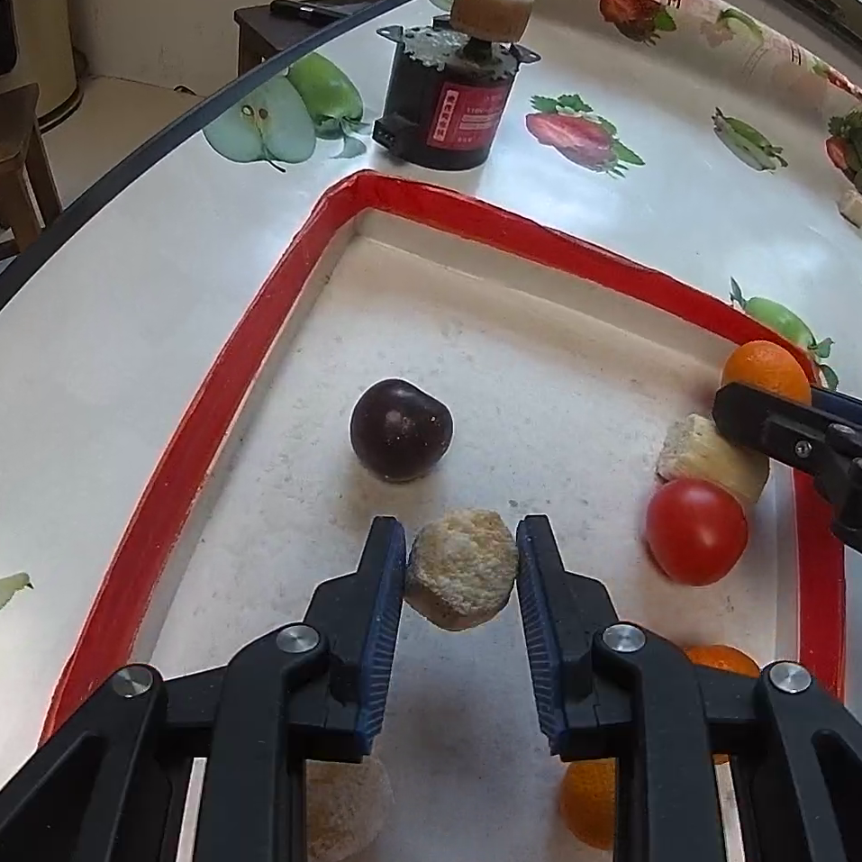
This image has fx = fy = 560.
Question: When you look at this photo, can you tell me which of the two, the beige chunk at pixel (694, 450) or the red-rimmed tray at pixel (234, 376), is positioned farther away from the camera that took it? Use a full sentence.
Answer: Given the beige chunk at pixel (694, 450) and the red-rimmed tray at pixel (234, 376), the farther one from the lens is the beige chunk.

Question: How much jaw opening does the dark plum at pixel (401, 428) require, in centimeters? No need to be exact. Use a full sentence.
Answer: In reality, the dark plum at pixel (401, 428) is 3 centimeters wide.

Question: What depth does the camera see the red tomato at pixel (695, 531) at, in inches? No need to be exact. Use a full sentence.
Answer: Along the camera's viewing axis, the red tomato at pixel (695, 531) is 6 inches out.

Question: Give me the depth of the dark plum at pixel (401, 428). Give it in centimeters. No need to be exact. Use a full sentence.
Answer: In camera coordinates, the dark plum at pixel (401, 428) has a depth of 15 centimeters.

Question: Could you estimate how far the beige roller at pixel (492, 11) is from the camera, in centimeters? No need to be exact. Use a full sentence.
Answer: From the viewpoint of this photo, the beige roller at pixel (492, 11) is 19 centimeters away.

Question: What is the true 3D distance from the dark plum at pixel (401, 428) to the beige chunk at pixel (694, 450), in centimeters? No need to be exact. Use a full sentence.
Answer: The distance separating the dark plum at pixel (401, 428) and the beige chunk at pixel (694, 450) is roughly 9 centimeters.

